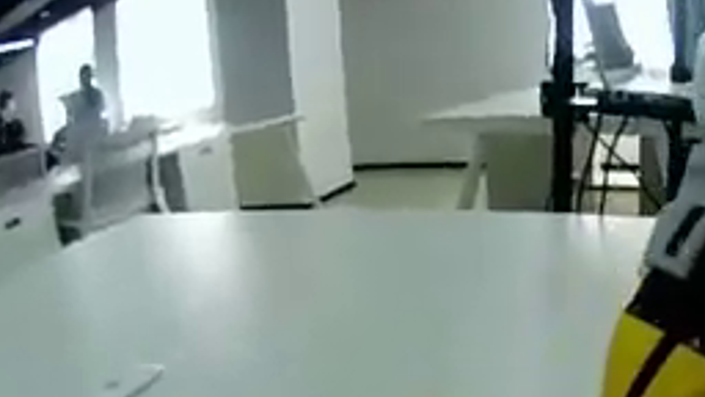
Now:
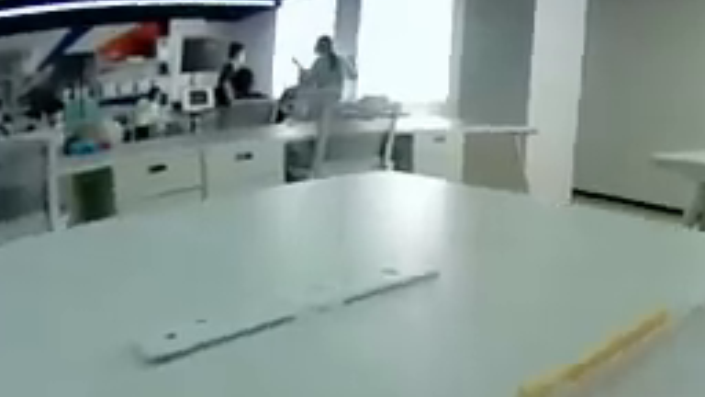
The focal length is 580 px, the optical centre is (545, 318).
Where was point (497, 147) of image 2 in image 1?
[266, 143]
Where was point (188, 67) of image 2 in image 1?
out of view
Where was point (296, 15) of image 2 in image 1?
[54, 49]
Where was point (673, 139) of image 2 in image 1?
[441, 95]
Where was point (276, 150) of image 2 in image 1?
[44, 208]
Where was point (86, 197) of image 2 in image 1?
out of view
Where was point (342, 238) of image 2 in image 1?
[70, 340]
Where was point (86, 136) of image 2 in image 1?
out of view
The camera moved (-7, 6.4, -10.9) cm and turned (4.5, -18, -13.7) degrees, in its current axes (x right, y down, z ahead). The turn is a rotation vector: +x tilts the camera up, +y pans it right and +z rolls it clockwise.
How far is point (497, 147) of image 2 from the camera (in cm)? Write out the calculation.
Same point in image 1: (266, 143)
Lens distortion: too large to triangulate
Depth by eye: about 381.9 cm
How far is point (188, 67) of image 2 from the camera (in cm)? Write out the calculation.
Same point in image 1: out of view, so can't triangulate
Depth by eye: about 434.3 cm
